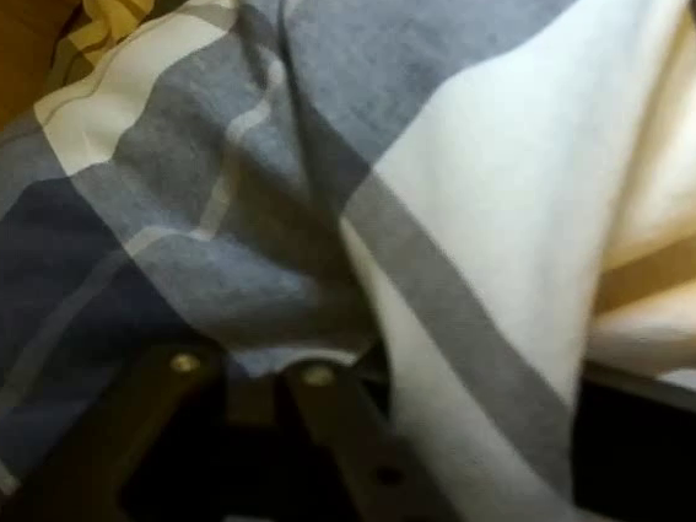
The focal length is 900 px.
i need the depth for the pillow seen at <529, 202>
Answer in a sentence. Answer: The estimated depth of the pillow seen at <529, 202> from the camera is 14 centimeters.
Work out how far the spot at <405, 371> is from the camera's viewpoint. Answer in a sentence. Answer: The spot at <405, 371> lies at roughly 13 centimeters from the camera.
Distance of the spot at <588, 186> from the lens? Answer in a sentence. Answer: The spot at <588, 186> lies at roughly 14 centimeters from the camera.
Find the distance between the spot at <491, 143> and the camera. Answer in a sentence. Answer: The depth of the spot at <491, 143> is 14 centimeters.
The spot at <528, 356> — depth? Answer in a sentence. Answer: The depth of the spot at <528, 356> is 13 centimeters.
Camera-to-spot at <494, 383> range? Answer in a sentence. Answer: From the lens, the spot at <494, 383> is about 13 centimeters away.
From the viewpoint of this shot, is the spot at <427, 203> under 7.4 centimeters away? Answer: no
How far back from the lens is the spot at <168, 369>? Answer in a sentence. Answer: In this image, the depth of the spot at <168, 369> is roughly 12 centimeters.
